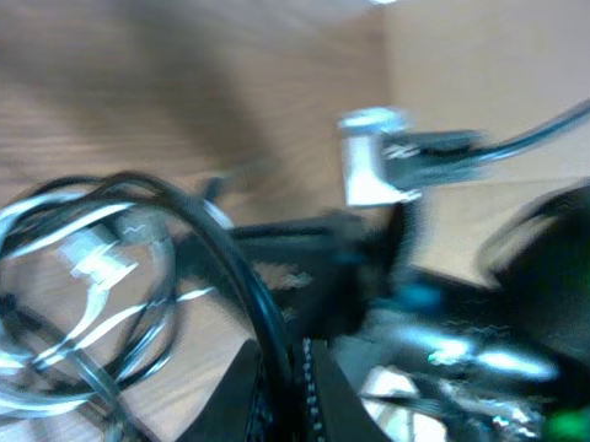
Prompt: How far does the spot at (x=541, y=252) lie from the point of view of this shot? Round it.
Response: Around 0.18 m

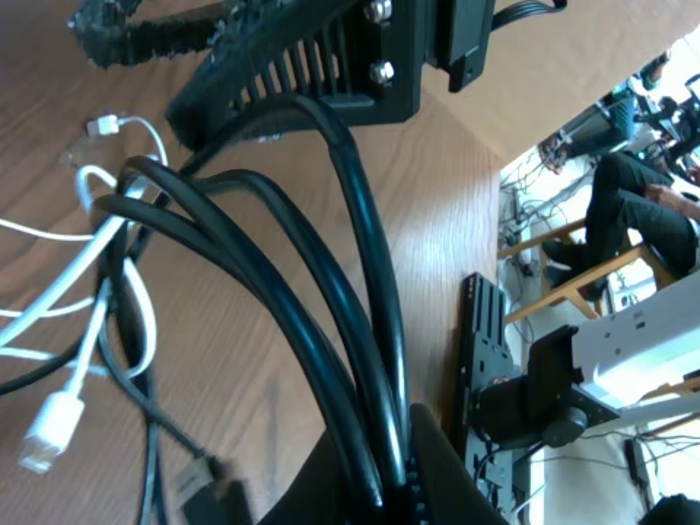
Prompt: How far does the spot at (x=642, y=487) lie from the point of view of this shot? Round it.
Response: Around 2.26 m

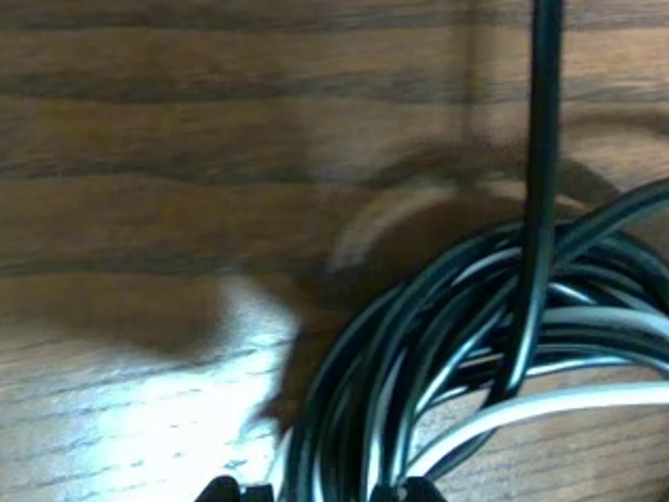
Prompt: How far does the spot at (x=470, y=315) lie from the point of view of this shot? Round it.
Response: Around 0.11 m

